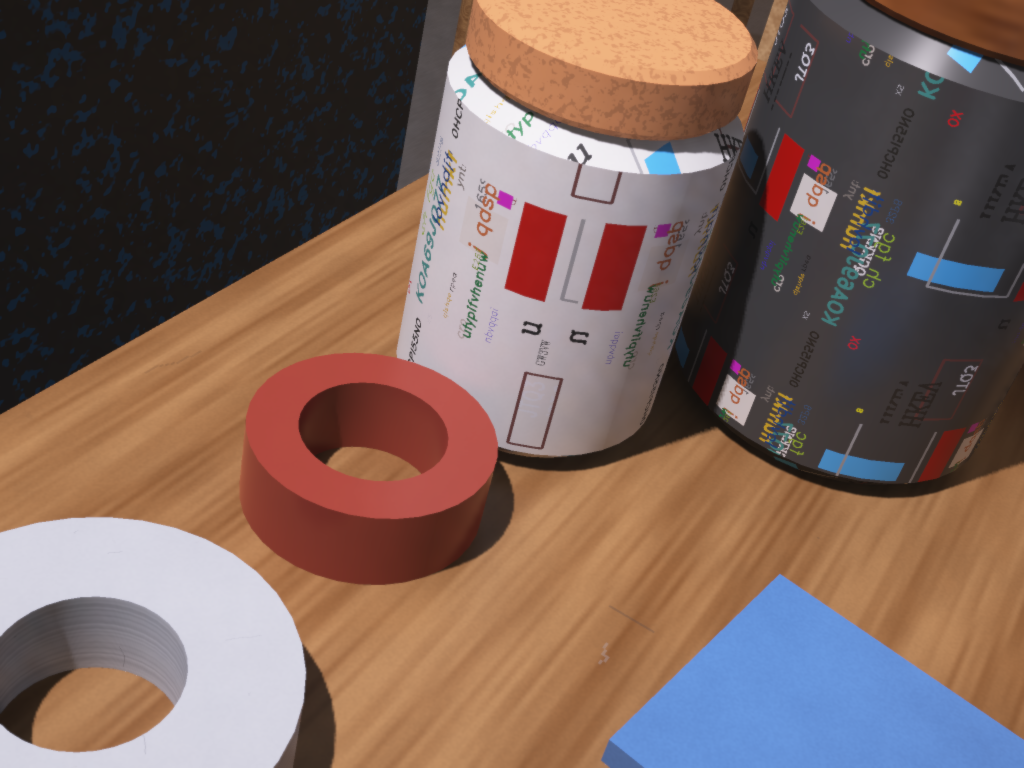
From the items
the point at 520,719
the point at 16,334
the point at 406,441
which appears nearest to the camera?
the point at 520,719

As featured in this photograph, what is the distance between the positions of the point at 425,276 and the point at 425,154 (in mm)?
1581

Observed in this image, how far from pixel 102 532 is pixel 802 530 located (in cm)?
16.0

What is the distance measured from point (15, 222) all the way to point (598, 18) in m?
0.274

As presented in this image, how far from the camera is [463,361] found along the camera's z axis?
0.287 m

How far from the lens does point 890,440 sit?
0.306 metres

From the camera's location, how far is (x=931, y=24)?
0.836ft

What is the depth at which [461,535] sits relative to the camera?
0.268 metres

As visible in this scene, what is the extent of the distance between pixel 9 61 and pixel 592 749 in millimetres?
305

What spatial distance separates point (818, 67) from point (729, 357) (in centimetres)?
7.5

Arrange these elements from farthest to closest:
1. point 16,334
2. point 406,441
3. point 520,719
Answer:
point 16,334 > point 406,441 > point 520,719

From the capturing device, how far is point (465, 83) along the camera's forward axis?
0.265 m

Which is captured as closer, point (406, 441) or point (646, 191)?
point (646, 191)

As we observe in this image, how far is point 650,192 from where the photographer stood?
256 millimetres

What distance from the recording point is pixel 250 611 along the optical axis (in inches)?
8.89

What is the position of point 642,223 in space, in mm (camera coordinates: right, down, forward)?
(27, -33, 261)

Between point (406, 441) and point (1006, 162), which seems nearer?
point (1006, 162)

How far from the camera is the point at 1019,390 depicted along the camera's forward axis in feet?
1.223

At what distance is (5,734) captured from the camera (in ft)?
0.647

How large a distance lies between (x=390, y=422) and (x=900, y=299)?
0.117 meters

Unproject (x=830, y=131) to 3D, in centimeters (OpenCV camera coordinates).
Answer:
(6.8, -5.4, 27.4)

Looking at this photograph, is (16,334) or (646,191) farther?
(16,334)

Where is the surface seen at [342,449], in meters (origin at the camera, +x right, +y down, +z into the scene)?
(-0.039, 0.015, 0.293)
